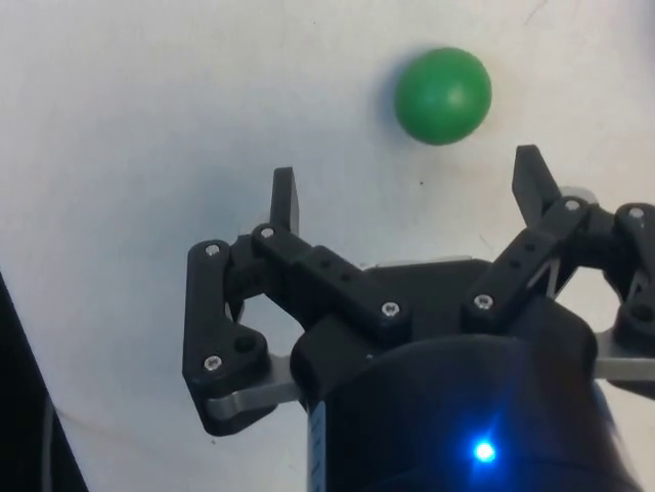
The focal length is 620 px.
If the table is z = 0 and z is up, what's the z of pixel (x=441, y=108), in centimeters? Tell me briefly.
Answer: Its height is 3.9 centimetres.
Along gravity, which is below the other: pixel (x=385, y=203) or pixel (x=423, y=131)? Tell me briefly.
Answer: Pixel (x=385, y=203) is lower.
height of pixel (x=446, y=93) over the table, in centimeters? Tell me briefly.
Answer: Its height is 3.8 centimetres.
